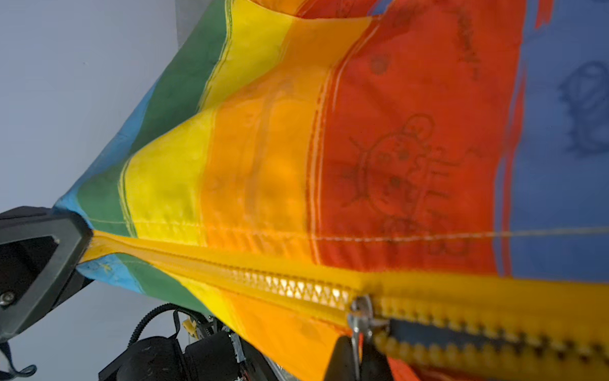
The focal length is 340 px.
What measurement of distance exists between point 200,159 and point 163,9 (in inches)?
21.78

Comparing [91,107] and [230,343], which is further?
[91,107]

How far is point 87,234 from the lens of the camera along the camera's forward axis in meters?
0.212

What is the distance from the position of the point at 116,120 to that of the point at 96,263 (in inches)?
17.74

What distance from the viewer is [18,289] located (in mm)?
225

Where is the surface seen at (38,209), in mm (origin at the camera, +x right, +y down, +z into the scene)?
(-153, 9, 228)

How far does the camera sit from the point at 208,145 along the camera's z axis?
13.3cm

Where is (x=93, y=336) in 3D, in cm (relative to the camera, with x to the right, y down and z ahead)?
(-39.0, 25.5, 74.2)

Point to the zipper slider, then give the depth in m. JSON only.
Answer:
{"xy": [361, 309], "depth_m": 0.087}

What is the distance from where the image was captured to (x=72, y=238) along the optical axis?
0.211 m

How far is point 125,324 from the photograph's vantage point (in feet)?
2.491

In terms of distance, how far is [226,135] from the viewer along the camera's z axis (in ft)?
0.420

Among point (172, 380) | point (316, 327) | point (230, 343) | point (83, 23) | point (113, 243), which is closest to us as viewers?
point (316, 327)

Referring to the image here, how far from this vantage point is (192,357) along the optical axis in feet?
1.520

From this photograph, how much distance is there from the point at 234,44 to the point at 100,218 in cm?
11.4

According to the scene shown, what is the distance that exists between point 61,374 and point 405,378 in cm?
85.1

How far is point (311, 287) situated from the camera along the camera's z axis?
0.349 ft

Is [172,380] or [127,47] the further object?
[127,47]
